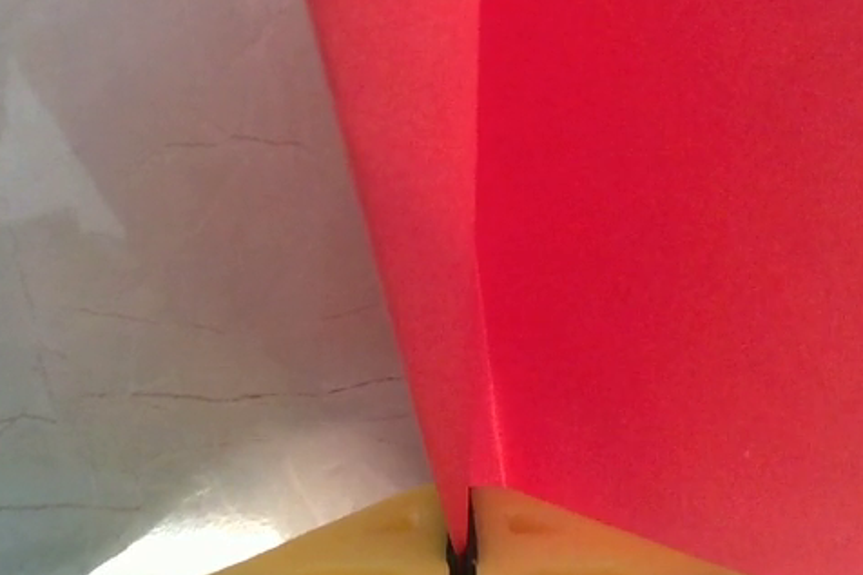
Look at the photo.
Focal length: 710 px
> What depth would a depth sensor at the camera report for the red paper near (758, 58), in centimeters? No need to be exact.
10 centimeters or so.
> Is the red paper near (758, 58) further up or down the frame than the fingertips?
The red paper near (758, 58) is further up in the frame.
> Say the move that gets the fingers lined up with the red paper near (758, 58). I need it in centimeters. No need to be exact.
4 centimeters to the right and 5 centimeters up in the gripper frame.
